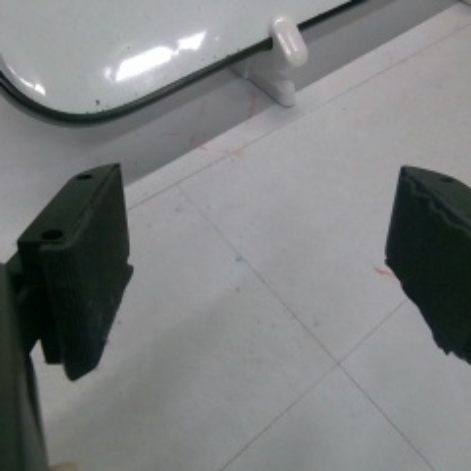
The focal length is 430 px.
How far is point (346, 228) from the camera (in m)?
0.17
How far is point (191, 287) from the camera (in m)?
0.15
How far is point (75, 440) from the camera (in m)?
0.12
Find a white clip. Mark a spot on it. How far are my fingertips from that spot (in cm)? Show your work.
Where the fingertips would meet: at (252, 217), depth ≈ 10.8 cm
White clip: at (263, 69), depth ≈ 20.0 cm
Ahead = object depth - fingertip depth = 20.0 - 10.8 = 9.2 cm
Right of the fingertips ≈ 0.9 cm
Down from the fingertips ≈ -7.3 cm
Distance = √(ahead² + right² + down²) = √(9.2² + 0.9² + (-7.3)²) = 11.8 cm
